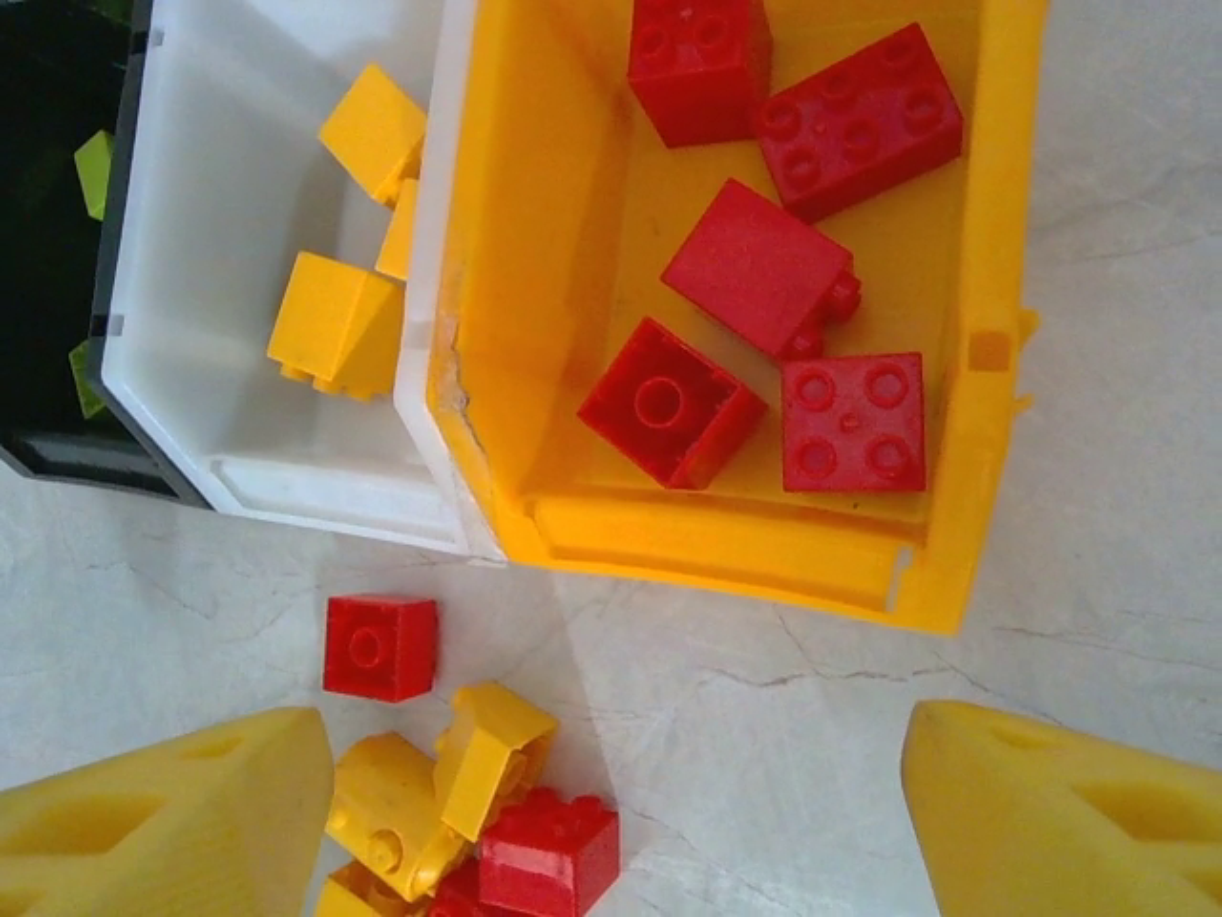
What's the distance to the single red brick from the camera position?
Options: 38.5 centimetres | 24.5 centimetres

24.5 centimetres

What's the distance to the white bin seen at column 287, row 488 from the camera position?
Options: 7.0 centimetres | 16.0 centimetres | 10.6 centimetres | 24.1 centimetres

24.1 centimetres

What's the distance to the orange-yellow bin seen at column 726, row 547 from the camera position?
Options: 53.4 centimetres | 31.2 centimetres | 18.3 centimetres | 10.7 centimetres

18.3 centimetres

How wide is the single red brick, so I know how far to open the claw?
Options: 3.8 centimetres | 2.5 centimetres

3.8 centimetres

